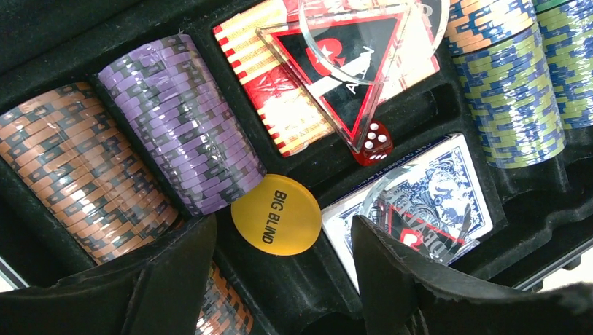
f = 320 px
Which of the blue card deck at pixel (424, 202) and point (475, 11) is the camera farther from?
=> The blue card deck at pixel (424, 202) is farther.
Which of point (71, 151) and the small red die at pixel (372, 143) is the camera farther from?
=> The small red die at pixel (372, 143) is farther.
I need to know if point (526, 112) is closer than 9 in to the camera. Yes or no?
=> yes
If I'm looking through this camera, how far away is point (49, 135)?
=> That's 112 mm.
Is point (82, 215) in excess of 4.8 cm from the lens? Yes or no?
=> yes
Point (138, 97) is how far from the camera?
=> Looks like 117 mm.
